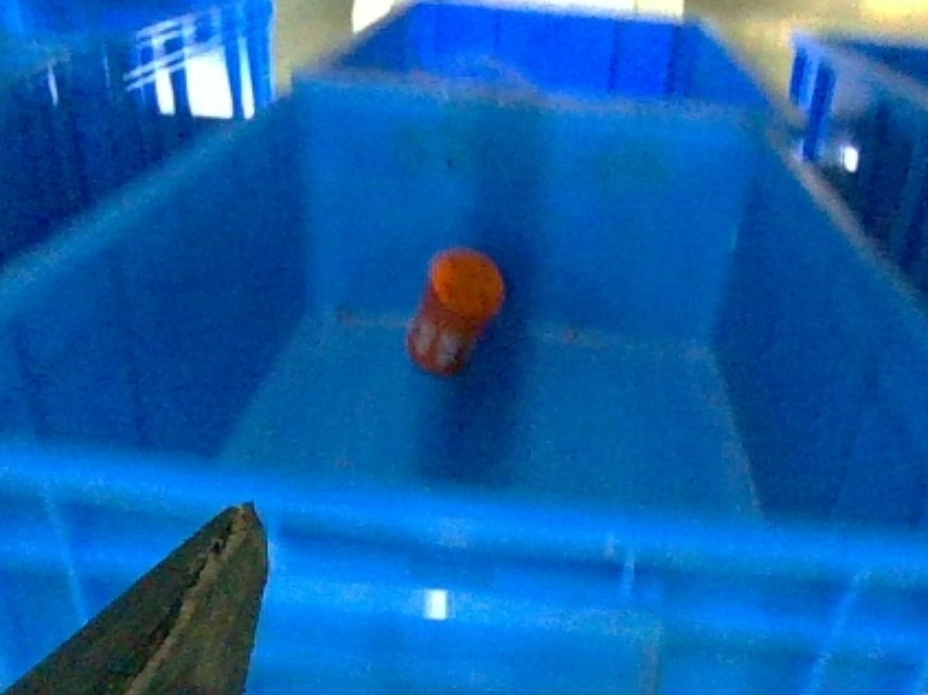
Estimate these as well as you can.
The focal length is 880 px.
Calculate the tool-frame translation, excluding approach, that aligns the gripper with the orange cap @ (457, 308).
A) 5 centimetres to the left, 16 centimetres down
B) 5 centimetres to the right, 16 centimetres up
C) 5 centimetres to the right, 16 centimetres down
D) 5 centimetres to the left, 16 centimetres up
A
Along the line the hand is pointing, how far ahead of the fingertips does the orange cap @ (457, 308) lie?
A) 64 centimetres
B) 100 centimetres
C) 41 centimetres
C
